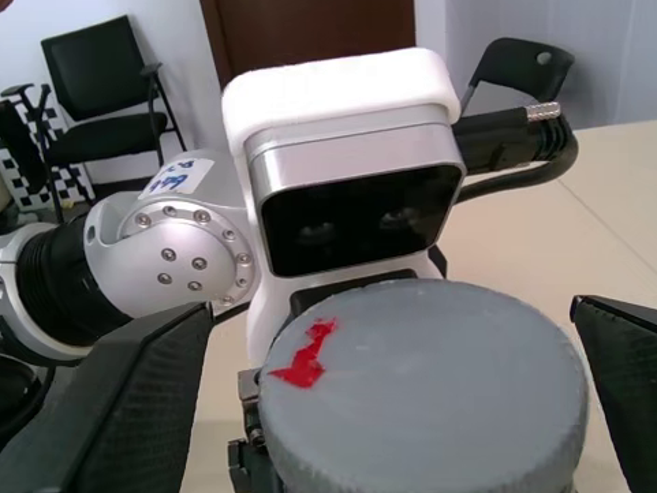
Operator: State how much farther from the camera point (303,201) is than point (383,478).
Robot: 3.9cm
